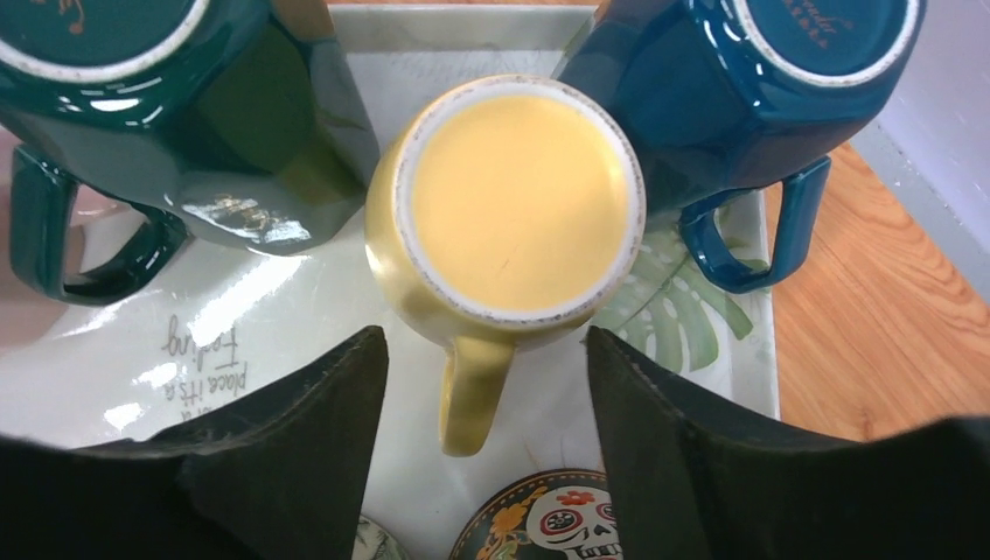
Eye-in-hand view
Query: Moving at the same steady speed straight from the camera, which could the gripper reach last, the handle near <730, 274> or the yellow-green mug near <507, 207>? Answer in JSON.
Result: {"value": "the handle"}
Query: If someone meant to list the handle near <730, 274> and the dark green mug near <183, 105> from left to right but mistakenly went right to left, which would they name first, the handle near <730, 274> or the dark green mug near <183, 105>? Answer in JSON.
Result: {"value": "the handle"}
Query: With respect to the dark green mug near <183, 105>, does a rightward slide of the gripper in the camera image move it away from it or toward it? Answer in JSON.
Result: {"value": "away from it"}
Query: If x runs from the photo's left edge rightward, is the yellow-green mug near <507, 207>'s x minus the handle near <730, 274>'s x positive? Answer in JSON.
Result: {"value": "no"}
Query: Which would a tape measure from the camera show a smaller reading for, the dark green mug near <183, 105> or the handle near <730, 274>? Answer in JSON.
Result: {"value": "the dark green mug"}
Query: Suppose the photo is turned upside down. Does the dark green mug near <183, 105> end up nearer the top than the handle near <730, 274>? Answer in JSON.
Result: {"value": "no"}
